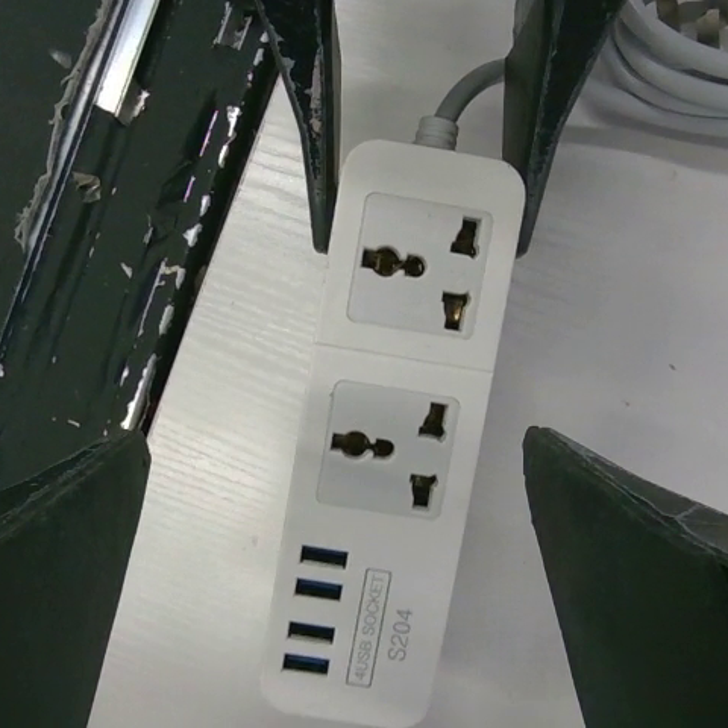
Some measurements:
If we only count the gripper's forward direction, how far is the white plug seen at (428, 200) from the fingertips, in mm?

59

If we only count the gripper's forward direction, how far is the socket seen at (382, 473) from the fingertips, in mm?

8

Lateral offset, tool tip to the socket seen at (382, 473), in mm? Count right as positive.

14

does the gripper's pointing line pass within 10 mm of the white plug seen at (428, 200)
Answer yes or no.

No

